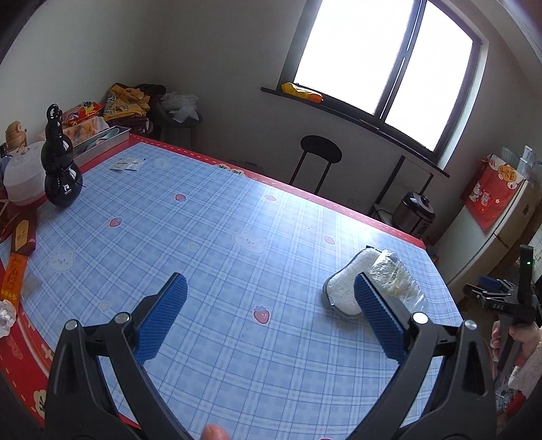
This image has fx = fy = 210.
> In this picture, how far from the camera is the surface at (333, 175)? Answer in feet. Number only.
4.6
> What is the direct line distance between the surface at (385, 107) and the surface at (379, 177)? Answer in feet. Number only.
1.7
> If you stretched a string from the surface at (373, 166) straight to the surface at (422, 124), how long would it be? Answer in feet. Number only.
2.0
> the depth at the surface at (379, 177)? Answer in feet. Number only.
4.5
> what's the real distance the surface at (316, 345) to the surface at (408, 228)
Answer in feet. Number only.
4.0
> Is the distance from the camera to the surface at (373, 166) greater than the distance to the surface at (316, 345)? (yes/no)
yes
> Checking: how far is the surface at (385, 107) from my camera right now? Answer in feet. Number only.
3.8
